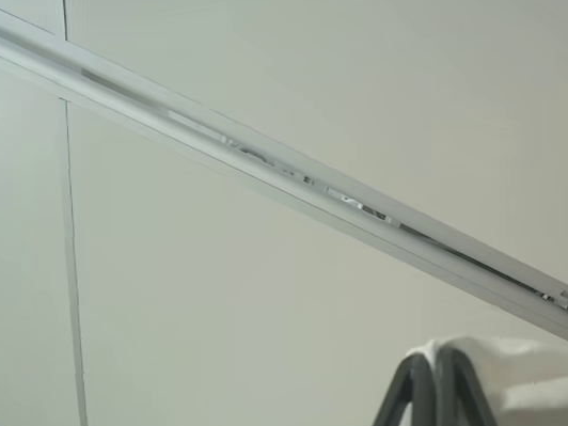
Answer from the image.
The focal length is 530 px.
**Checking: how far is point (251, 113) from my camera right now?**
29.5 inches

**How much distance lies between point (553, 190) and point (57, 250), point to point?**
31.9 inches

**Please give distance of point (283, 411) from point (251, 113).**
20.7 inches

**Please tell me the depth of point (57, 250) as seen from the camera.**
39.4 inches

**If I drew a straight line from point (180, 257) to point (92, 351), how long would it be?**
14.5 inches

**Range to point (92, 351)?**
44.6 inches

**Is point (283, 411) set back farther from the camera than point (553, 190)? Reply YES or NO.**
YES

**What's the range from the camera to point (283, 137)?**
29.0 inches

